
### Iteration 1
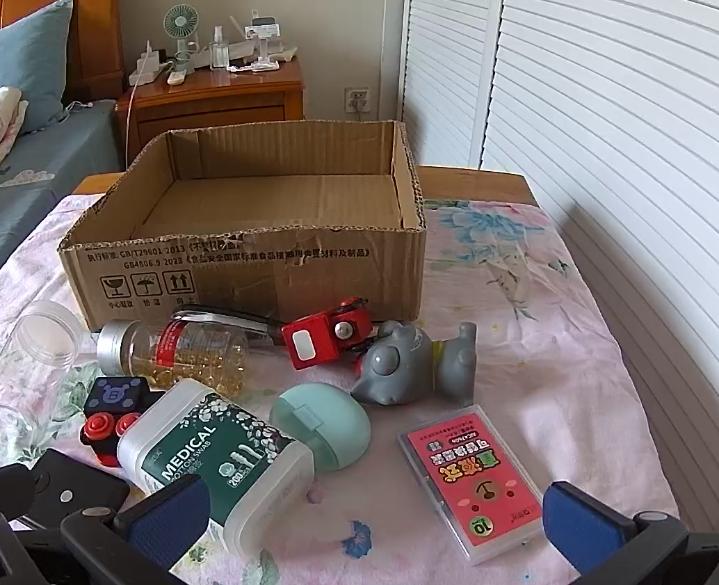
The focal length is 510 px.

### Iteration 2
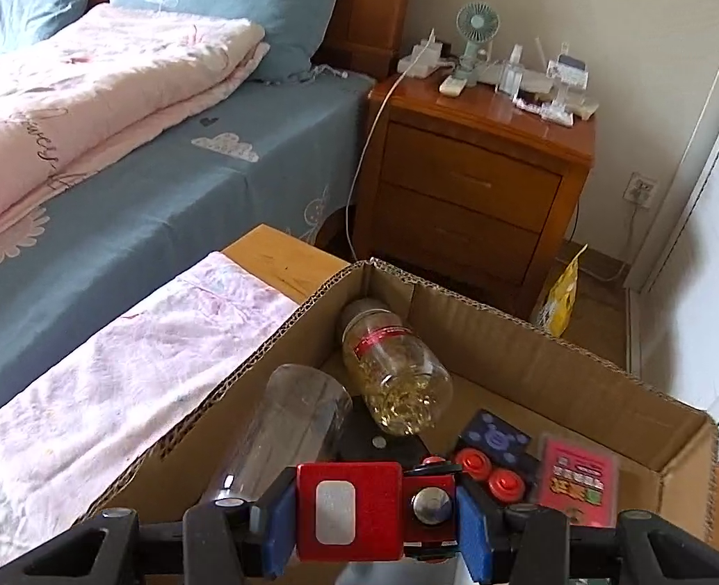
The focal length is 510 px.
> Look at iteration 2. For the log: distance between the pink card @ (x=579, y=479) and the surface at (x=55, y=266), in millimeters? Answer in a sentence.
That's roughly 585 millimeters.
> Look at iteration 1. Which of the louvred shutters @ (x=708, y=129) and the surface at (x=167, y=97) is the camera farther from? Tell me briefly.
Probably the surface at (x=167, y=97).
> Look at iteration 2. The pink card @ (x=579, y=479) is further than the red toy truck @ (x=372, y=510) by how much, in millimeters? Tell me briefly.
Roughly 160 millimeters.
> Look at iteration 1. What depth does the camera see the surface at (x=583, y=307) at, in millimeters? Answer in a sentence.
The camera is 379 millimeters from the surface at (x=583, y=307).
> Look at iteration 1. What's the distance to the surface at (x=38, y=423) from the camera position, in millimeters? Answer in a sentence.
I'd say 291 millimeters.
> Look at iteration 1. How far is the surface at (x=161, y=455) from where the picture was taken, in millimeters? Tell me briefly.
Looks like 227 millimeters.
